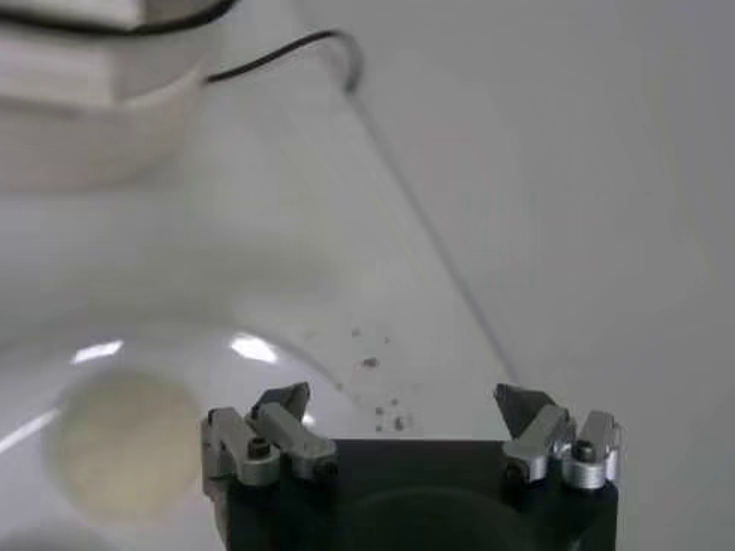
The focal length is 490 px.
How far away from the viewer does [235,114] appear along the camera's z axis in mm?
427

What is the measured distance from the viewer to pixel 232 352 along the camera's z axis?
33.4 centimetres

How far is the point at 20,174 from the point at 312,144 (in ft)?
0.736

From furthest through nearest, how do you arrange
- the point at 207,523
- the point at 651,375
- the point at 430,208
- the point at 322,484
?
the point at 430,208
the point at 651,375
the point at 207,523
the point at 322,484

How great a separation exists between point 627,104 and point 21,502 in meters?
0.498

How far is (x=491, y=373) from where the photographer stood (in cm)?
44.0

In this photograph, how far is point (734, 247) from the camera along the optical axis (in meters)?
0.344

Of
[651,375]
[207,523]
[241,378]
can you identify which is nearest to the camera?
[207,523]

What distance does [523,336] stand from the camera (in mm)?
475

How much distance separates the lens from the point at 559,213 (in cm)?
46.5

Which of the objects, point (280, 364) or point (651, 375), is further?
point (651, 375)

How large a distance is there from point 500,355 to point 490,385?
1.33 inches

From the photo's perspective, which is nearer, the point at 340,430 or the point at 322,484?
the point at 322,484

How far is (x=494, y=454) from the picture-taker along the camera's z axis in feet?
0.519

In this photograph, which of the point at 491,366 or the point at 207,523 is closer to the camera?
the point at 207,523

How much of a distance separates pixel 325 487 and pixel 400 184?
14.72 inches

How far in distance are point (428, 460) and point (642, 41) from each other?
0.392 m

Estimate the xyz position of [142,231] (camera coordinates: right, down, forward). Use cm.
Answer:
(-16.0, -3.1, 35.3)

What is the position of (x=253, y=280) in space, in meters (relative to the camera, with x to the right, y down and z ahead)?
(-0.086, 0.004, 0.375)

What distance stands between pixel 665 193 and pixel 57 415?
1.475 ft

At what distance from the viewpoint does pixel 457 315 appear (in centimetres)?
45.0

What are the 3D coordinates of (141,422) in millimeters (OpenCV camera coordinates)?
(-138, 90, 301)

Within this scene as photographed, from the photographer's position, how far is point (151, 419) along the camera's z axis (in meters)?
0.304
